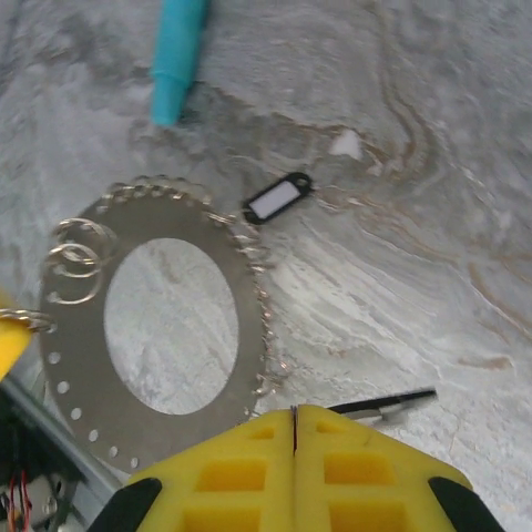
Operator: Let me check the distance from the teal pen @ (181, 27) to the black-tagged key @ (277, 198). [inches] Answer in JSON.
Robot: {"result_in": 6.6}
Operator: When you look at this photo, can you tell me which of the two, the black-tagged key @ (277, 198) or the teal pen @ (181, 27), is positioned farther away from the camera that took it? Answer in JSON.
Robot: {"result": "teal pen"}
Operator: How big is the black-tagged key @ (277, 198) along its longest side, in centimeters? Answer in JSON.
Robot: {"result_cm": 5.3}
